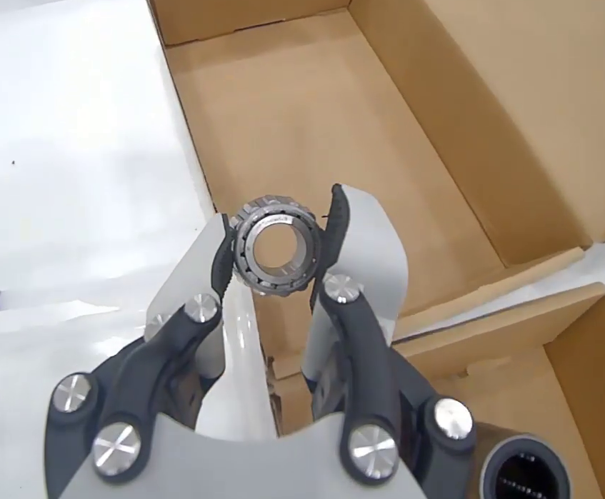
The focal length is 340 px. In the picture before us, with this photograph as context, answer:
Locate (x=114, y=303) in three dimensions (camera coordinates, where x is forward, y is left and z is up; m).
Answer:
(0.236, 0.136, -0.040)

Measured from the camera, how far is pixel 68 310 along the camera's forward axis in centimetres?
23.0

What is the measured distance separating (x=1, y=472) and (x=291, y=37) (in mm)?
416

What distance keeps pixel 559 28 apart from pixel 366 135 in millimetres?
162

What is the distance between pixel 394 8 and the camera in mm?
289

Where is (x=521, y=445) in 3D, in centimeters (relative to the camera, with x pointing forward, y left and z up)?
(17.7, -10.6, -9.5)

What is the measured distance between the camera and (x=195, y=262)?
10.2cm

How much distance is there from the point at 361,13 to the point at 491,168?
0.204 m

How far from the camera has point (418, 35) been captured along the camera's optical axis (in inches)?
10.97

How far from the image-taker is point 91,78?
0.933 feet

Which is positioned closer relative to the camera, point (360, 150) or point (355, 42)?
point (360, 150)

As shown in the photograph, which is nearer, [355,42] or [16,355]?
[16,355]

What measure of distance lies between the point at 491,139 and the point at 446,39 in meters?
0.088

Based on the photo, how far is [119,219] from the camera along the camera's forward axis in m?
0.253

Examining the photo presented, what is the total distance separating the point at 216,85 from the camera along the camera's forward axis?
292mm

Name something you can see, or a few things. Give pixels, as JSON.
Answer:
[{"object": "roller bearing", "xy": [275, 259]}]

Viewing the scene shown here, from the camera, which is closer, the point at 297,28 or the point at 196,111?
the point at 196,111

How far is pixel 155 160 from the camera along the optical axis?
271 mm
